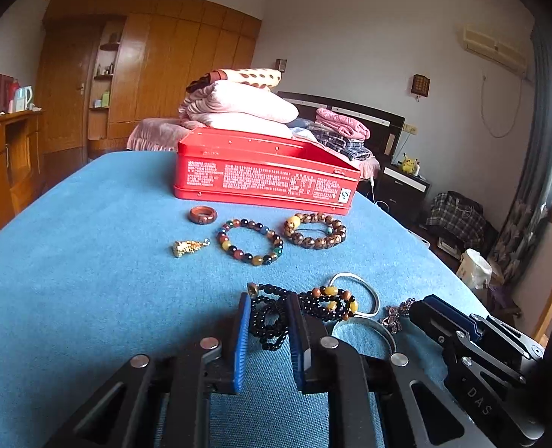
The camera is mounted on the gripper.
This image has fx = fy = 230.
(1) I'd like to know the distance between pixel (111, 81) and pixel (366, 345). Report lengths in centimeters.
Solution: The straight-line distance between pixel (111, 81) and pixel (366, 345) is 372.5 centimeters.
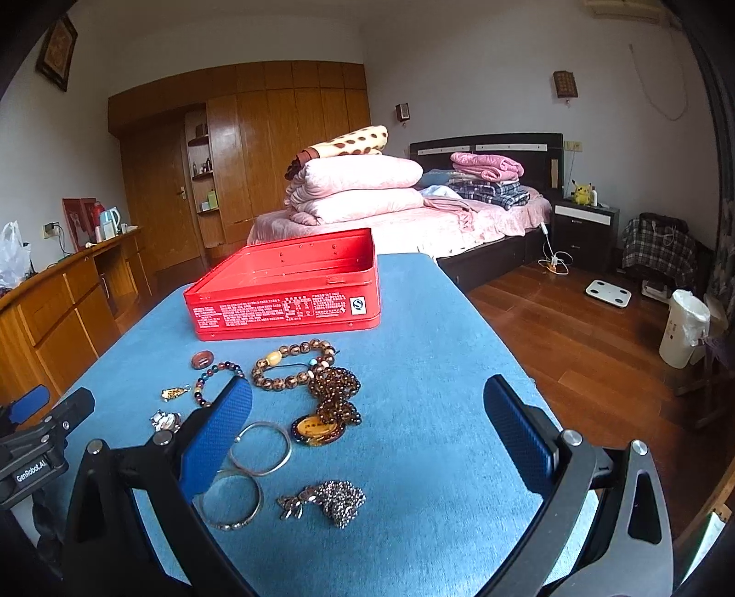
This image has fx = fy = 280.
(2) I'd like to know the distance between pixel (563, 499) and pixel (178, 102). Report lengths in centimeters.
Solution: The straight-line distance between pixel (563, 499) and pixel (178, 102) is 393.6 centimeters.
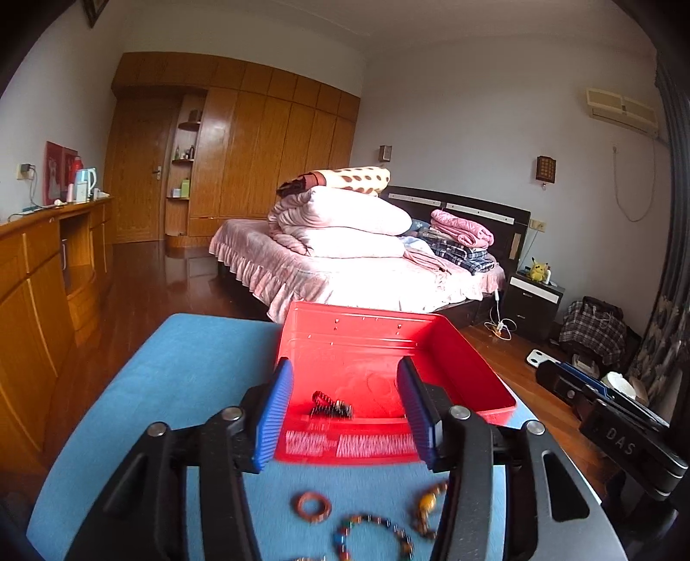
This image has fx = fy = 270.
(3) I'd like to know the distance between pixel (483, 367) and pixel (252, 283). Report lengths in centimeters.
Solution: The straight-line distance between pixel (483, 367) and pixel (252, 283) is 126.1 centimeters.
